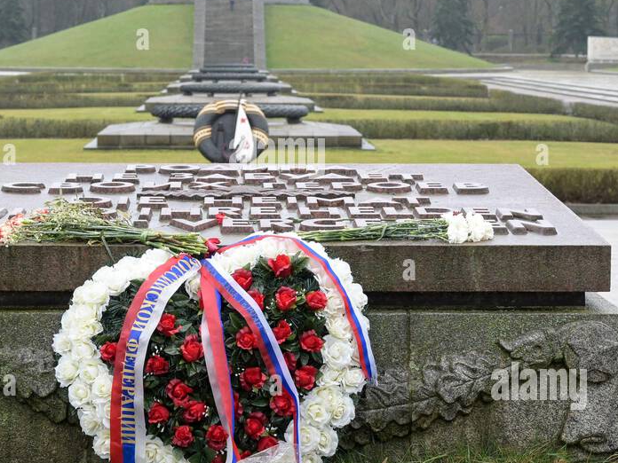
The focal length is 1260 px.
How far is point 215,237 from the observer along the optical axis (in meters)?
4.12

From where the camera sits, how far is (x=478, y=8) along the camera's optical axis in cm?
7807

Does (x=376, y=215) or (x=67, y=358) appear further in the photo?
(x=376, y=215)

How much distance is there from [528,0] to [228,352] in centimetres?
7487

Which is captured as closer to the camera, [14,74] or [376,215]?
[376,215]

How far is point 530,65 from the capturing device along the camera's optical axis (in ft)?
204

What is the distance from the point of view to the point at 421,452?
4.09 metres

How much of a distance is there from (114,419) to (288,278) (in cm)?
67

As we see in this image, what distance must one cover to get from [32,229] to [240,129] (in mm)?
3782

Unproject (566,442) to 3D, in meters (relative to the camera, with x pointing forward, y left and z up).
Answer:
(4.07, -0.82, -0.67)

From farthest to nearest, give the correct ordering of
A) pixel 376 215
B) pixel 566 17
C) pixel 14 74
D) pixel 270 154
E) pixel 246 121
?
pixel 566 17, pixel 14 74, pixel 270 154, pixel 246 121, pixel 376 215

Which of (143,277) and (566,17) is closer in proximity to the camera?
(143,277)

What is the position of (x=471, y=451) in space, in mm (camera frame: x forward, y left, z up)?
(4106, -526, -713)

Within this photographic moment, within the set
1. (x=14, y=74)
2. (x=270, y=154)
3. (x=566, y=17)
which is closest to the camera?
(x=270, y=154)

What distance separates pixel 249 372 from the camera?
3.72 m

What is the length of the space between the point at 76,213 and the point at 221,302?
71 cm

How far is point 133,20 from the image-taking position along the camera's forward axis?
47.1 meters

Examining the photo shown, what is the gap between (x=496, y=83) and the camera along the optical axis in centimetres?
4146

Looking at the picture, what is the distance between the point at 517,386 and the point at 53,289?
1510mm

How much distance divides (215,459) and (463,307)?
3.16ft

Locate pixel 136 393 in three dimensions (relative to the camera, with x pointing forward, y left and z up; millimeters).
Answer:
(3735, 512, -480)

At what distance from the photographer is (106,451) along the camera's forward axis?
3.85 m

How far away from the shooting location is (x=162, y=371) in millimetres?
3741
